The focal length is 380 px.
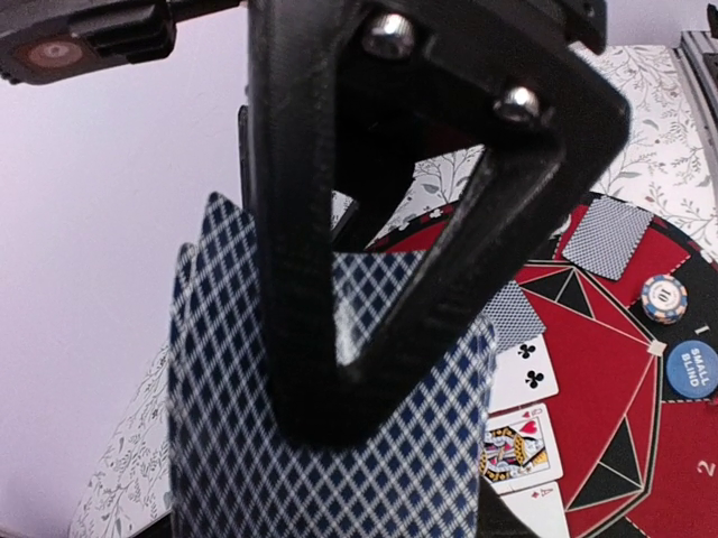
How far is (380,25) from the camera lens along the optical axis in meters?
0.042

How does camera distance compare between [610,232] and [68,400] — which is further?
[68,400]

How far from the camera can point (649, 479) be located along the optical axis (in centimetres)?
18.1

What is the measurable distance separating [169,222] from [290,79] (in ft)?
1.975

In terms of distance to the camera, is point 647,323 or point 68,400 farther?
point 68,400

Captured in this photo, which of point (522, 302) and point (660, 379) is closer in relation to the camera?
point (660, 379)

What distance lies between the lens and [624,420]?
217mm

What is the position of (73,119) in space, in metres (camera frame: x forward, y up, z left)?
(0.420, 0.209, 0.407)

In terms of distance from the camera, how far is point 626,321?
0.851 feet

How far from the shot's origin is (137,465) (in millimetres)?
423

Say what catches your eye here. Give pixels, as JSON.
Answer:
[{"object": "deck", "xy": [226, 450]}]

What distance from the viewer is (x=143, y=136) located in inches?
20.16

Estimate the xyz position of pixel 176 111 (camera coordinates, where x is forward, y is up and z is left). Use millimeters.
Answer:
(550, 252, 295)

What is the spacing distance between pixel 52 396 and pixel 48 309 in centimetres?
13.1

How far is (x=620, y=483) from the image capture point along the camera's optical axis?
0.627 feet

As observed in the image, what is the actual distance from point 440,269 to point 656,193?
39.8 cm

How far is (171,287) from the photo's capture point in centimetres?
57.6
